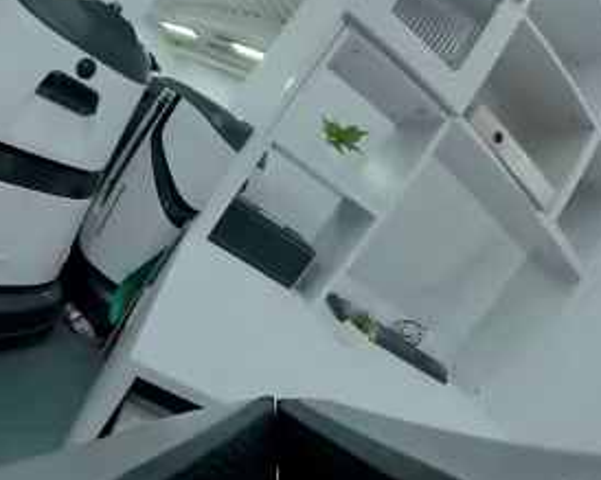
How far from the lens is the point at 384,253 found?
132.1cm

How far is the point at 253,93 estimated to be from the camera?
1779mm

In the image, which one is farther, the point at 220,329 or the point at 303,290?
the point at 303,290

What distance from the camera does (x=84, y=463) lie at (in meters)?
0.058

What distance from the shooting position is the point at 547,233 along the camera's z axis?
78.5 cm

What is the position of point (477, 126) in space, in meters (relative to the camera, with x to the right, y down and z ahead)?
(0.374, -0.238, 0.645)

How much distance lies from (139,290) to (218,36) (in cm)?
488.2

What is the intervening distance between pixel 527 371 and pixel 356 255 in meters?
0.712

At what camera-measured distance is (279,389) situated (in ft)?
1.140

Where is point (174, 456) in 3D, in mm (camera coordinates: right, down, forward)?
(-29, 51, 66)

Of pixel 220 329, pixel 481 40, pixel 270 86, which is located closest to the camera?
pixel 220 329

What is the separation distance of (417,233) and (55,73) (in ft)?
4.218

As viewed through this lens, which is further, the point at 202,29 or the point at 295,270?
the point at 202,29

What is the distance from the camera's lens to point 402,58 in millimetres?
563

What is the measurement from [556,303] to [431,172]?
2.109 feet

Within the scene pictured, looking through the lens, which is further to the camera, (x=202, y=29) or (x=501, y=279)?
(x=202, y=29)

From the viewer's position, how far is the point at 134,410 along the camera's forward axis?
1.079 ft

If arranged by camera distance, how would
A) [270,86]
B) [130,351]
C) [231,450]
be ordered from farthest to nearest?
[270,86] > [130,351] > [231,450]

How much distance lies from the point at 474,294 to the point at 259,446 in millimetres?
1266

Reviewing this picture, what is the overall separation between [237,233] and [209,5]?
469.5cm

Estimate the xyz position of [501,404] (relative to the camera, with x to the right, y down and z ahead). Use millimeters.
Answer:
(618, 495, 880)

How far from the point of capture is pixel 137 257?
3.824 feet

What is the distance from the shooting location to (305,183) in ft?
5.055
